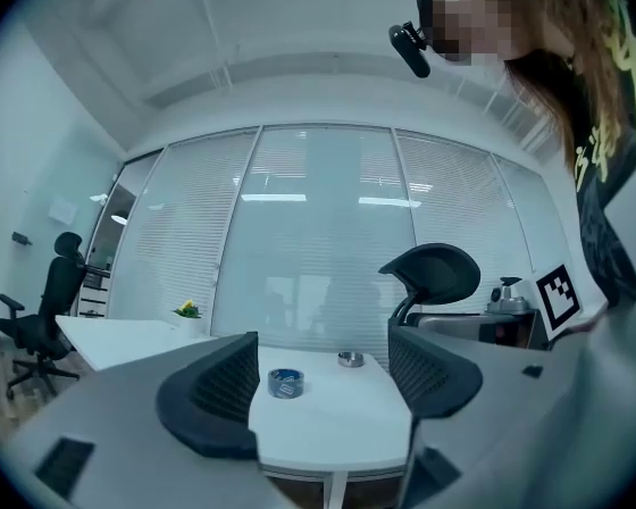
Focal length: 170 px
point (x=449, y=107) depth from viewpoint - 120 cm.
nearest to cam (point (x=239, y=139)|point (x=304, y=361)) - Point (x=304, y=361).
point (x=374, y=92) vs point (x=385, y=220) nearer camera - Point (x=385, y=220).
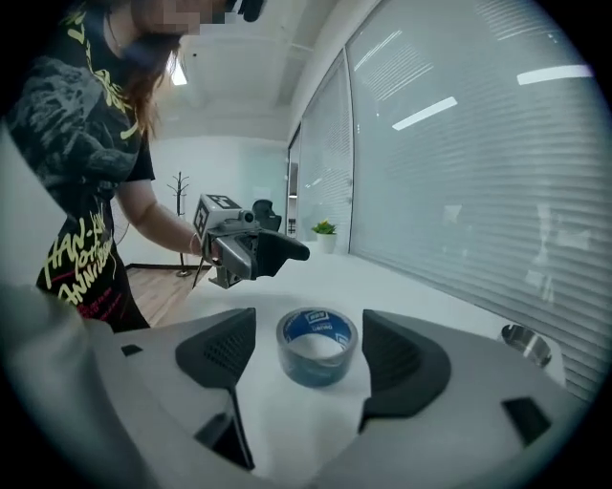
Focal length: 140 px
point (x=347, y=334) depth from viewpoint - 15 cm.
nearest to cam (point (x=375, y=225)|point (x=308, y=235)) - Point (x=375, y=225).
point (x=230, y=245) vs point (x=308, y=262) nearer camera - Point (x=230, y=245).
